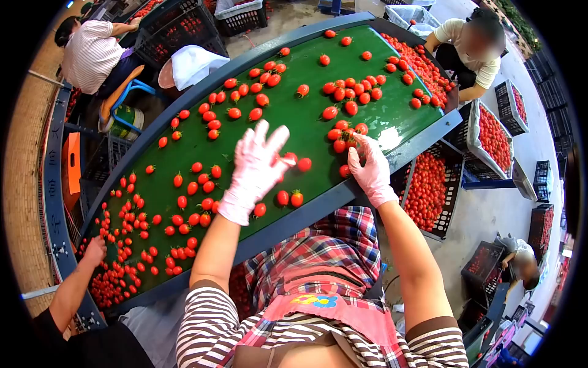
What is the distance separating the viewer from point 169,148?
0.456 metres

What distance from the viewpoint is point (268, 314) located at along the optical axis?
0.229 meters

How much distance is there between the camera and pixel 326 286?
13.27 inches

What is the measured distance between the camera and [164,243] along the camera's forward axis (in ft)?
1.495

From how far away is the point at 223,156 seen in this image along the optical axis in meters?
0.445

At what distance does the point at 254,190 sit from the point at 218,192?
14.9cm

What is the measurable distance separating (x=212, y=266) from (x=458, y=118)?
0.727m

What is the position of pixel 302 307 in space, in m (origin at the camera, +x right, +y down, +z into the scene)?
(0.014, 0.157, 0.221)

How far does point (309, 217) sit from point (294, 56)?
0.436 metres

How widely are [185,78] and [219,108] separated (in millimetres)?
501

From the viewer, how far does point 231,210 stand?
1.075 ft

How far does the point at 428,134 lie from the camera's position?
38.3 cm

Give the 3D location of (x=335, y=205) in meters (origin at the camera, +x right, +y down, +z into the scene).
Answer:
(0.092, 0.030, 0.391)

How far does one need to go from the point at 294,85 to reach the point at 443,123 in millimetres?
432

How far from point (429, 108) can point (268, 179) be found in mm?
493

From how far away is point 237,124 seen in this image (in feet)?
1.468

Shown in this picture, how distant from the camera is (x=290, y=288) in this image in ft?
1.172

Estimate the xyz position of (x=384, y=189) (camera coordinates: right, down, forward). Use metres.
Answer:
(0.185, -0.005, 0.344)
